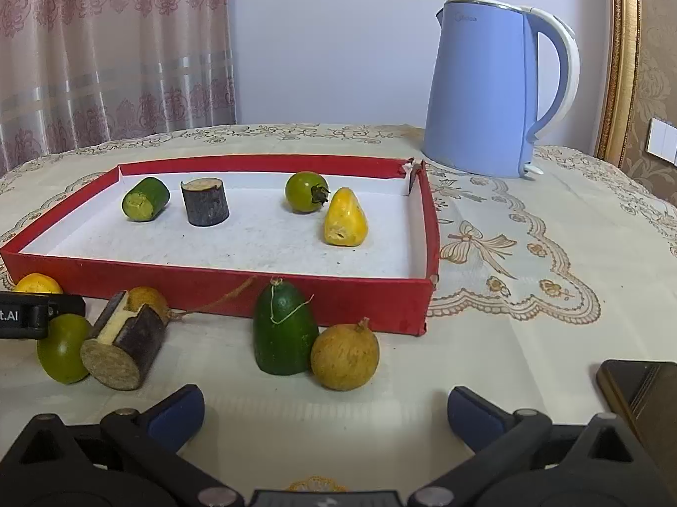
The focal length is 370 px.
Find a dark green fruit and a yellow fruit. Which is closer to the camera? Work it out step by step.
Dark green fruit: pixel (286, 329), depth: about 15.5 cm
Yellow fruit: pixel (346, 222), depth: about 24.3 cm
Compare the depths: 15.5 < 24.3
Answer: dark green fruit
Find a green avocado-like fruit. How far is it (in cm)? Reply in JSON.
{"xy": [68, 329], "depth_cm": 15.2}
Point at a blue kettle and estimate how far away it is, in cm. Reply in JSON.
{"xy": [481, 126], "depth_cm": 38.3}
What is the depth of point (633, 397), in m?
0.132
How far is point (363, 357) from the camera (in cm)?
15.0
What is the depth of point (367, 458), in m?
0.133
